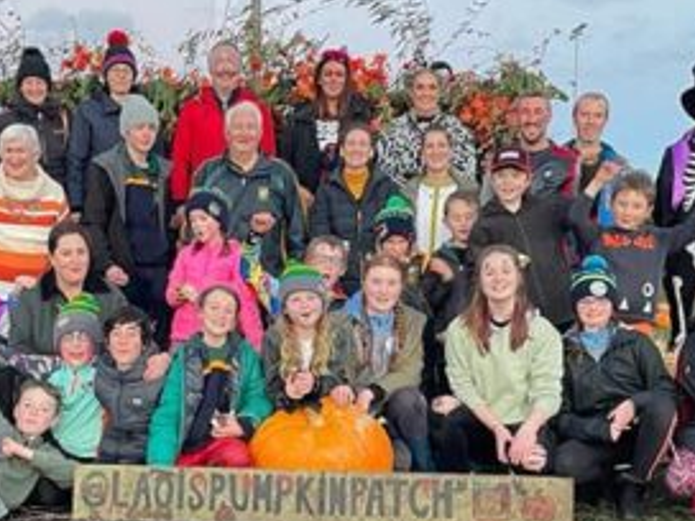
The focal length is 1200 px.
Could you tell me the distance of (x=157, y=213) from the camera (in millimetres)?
7744

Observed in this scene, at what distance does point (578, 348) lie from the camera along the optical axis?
6741mm

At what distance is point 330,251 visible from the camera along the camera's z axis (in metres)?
7.04

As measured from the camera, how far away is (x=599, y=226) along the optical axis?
24.6 ft

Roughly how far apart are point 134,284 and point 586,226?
2.84 metres

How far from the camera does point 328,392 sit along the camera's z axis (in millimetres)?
6464

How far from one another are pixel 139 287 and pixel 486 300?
92.5 inches

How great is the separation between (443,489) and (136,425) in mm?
1659

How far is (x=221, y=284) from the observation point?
6537 millimetres

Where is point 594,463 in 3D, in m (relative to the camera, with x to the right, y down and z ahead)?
(1.31, 1.08, 6.43)

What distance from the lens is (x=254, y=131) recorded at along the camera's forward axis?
7532mm

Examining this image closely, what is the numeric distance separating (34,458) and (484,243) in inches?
119

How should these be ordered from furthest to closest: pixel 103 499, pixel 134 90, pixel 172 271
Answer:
1. pixel 134 90
2. pixel 172 271
3. pixel 103 499

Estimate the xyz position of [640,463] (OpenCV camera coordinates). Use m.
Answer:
(1.52, 1.06, 6.31)

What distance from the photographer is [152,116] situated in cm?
770

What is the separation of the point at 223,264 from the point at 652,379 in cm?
249

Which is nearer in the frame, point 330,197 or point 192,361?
point 192,361

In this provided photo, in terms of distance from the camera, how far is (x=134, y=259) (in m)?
7.66

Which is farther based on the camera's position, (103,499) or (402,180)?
(402,180)

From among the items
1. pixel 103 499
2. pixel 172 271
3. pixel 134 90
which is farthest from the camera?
pixel 134 90

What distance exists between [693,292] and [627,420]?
177 cm

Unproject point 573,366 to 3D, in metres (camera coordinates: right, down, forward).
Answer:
(1.24, 0.59, 6.71)

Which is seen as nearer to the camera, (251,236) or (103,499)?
(103,499)
